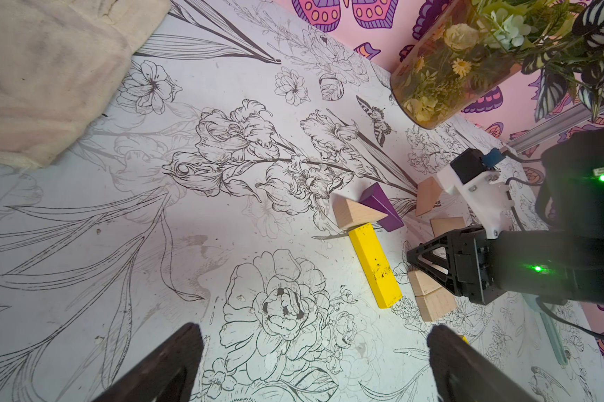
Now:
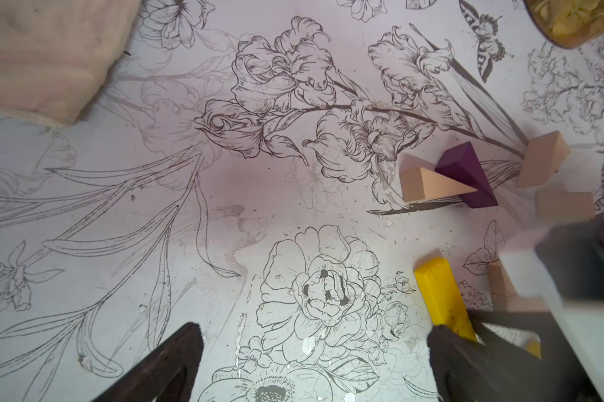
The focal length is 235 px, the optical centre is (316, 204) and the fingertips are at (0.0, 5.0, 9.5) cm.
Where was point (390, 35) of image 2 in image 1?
[314, 115]
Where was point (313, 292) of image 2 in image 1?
[272, 308]
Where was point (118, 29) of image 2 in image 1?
[101, 97]
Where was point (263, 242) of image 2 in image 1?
[224, 266]
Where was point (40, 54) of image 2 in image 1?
[22, 110]
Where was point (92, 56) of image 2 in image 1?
[76, 114]
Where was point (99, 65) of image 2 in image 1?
[82, 121]
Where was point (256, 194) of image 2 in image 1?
[217, 226]
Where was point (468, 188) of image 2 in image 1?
[383, 214]
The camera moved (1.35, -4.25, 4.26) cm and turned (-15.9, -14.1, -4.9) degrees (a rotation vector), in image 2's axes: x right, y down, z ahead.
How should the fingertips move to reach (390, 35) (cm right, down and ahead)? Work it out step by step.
Match in image 1: (314, 115)
Lens distortion: small
Without the rotation = (314, 115) rotated by (15.9, 14.1, 4.9) degrees = (391, 27)
Parallax in y = 27 - 35 = -8 px, too small to triangulate
Estimated depth ≈ 24.1 cm
Right of the camera ≈ 7.6 cm
Down from the camera ≈ -16.3 cm
From the fingertips = (right, down, depth) - fingertips = (7.6, -16.3, 24.1) - (0.0, 5.0, 9.5) = (7.6, -21.3, 14.6) cm
Would the fingertips close on that exact spot? no
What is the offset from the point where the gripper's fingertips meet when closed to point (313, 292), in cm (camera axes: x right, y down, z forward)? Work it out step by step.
Match in image 1: (272, 308)
Lens distortion: small
Without the rotation = (272, 308) rotated by (15.9, 14.1, 4.9) degrees = (326, 234)
Parallax in y = 234 - 292 = -58 px
Pixels from centre = 234 - 204 = 30 px
Depth = (focal length × move down - pixels from centre × move ahead) / parallax = (235 × (-4.25) - 30 × 4.26) / (-58) = (-998.75 - 127.8) / (-58) = -1126.55 / (-58) = 19.4 cm
Right of the camera ≈ -0.2 cm
Down from the camera ≈ 6.8 cm
From the fingertips = (right, down, depth) - fingertips = (-0.2, 6.8, 19.4) - (0.0, 5.0, 9.5) = (-0.2, 1.8, 9.9) cm
Would the fingertips close on that exact spot? no
